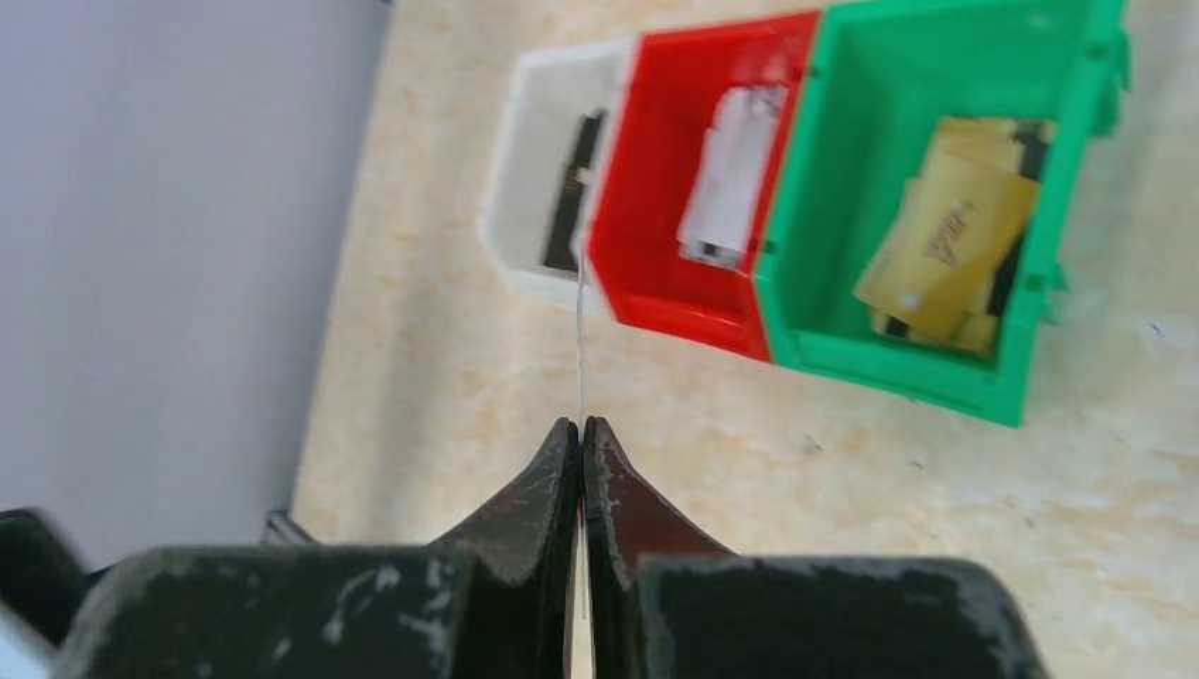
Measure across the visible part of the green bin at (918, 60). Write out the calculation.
Actual size ≈ 11.9 cm
Edges: (792, 140), (1064, 212)
Size in the image = √((1064 − 792)² + (212 − 140)²) = 281 px
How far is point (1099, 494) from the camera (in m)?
0.268
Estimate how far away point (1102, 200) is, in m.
0.281
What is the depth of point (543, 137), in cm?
47.6
